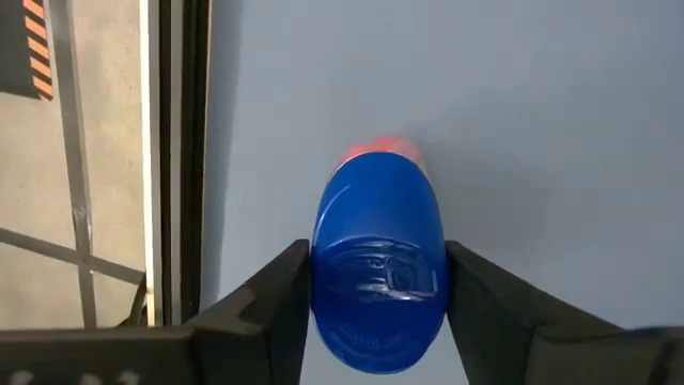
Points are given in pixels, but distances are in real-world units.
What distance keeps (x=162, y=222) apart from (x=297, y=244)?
13.0 cm

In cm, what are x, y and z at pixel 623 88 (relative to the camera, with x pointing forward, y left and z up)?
(13.9, -11.3, 4.4)

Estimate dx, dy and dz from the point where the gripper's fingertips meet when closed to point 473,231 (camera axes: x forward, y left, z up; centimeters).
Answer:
(6.0, -5.3, 0.2)

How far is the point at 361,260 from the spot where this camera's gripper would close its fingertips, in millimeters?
23

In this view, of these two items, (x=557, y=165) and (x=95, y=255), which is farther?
(x=95, y=255)

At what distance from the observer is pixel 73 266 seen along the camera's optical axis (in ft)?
5.291

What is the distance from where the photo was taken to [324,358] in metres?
0.211

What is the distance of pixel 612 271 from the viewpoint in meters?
0.159

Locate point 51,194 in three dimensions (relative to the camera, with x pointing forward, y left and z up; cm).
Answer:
(146.6, 125.7, 0.7)

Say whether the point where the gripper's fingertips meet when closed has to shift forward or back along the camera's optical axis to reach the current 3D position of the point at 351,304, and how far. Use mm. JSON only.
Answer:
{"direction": "back", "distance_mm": 20}

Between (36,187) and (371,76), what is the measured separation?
1.883 metres

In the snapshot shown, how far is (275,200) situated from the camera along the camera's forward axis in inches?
7.54

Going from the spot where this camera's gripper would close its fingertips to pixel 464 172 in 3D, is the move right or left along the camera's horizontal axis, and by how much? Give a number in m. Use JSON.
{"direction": "right", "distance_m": 0.046}

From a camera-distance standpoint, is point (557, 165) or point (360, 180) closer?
point (360, 180)

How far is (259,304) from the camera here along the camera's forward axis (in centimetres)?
6.5

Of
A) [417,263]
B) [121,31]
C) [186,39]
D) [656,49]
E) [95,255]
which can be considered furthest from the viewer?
[95,255]

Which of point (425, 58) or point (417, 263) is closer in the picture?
point (417, 263)

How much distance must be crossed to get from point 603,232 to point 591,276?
2.2 cm

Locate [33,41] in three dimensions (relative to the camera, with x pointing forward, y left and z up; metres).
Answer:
(1.269, 1.152, 0.572)

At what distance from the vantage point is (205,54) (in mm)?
175

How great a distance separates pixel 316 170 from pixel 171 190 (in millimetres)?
82

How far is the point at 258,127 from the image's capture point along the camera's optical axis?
0.183 m

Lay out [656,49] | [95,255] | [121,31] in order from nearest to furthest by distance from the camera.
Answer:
[656,49] < [121,31] < [95,255]

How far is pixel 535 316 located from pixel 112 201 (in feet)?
5.439

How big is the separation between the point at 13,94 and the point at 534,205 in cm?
188.6

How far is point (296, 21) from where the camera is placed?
6.42 inches

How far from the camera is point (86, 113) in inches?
51.65
